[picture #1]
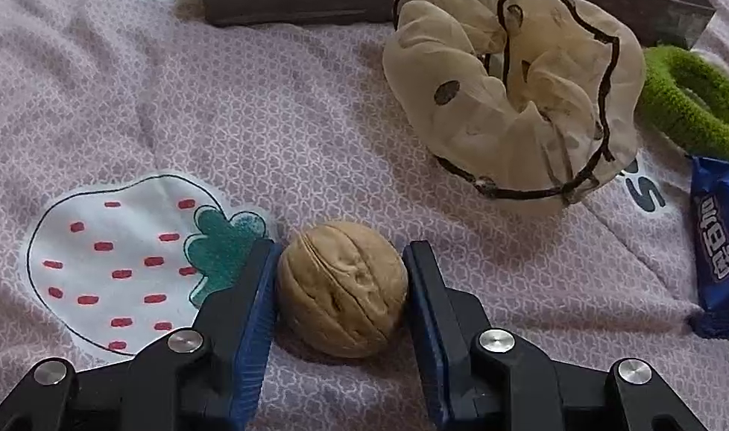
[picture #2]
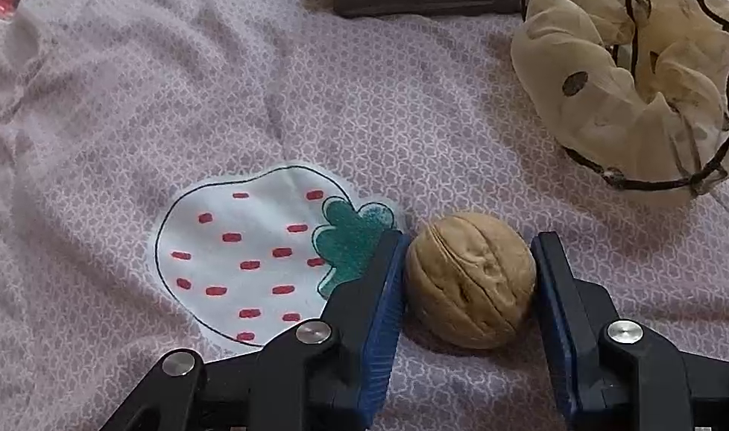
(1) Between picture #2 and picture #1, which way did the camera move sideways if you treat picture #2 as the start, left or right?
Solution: right
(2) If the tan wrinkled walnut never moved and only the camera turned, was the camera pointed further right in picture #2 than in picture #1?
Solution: no
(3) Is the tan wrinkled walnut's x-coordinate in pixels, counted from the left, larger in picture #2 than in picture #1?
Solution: yes
